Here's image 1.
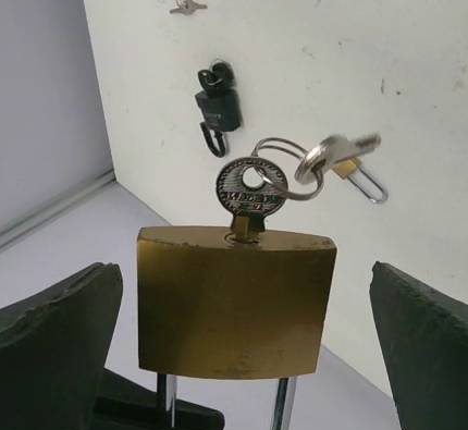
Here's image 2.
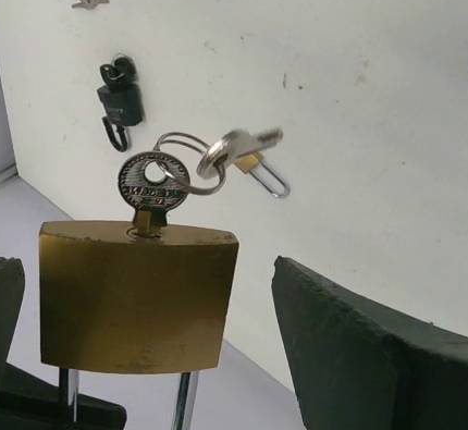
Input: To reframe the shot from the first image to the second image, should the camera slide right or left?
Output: Right
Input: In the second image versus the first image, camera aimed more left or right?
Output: Right
